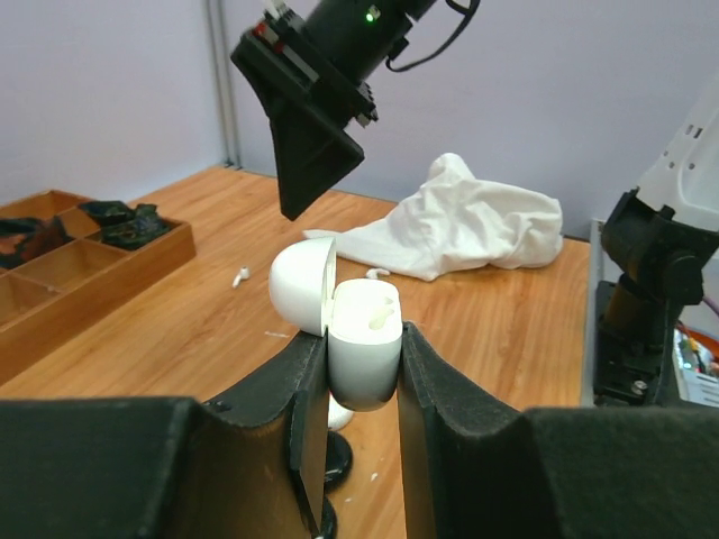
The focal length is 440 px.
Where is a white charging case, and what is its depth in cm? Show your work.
Location: (357, 313)
Endpoints: (298, 242), (395, 387)
Size in pixels = √((395 - 298)² + (387 - 242)²) = 174 px
Real size ≈ 4.9 cm
Distance from the camera = focal length · real size / size in pixels = 440 · 4.9 / 174 = 12.4 cm
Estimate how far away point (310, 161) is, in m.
0.299
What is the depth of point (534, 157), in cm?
71.9
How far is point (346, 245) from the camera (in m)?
0.607
